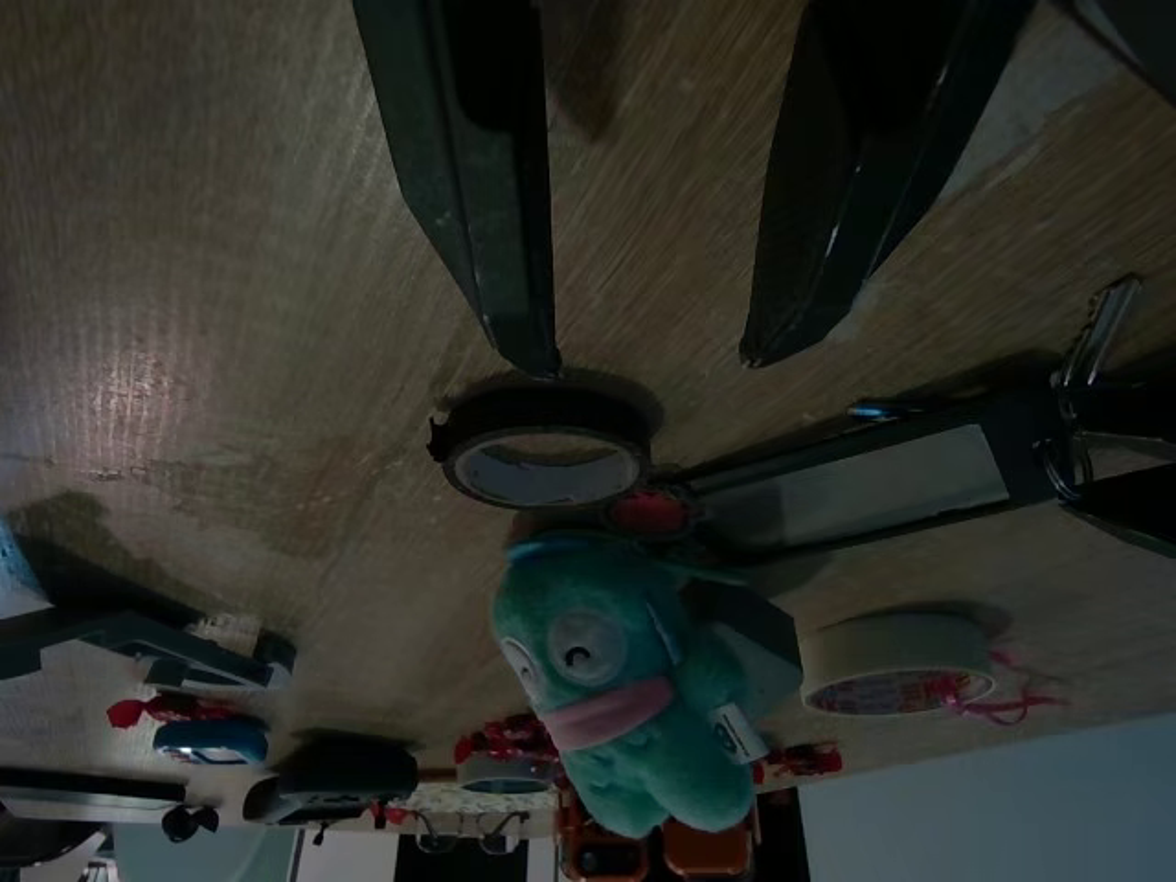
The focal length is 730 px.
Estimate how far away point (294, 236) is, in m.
0.150
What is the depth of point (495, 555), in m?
0.285
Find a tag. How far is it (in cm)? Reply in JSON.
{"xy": [737, 735], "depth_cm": 23.6}
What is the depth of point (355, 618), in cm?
35.0
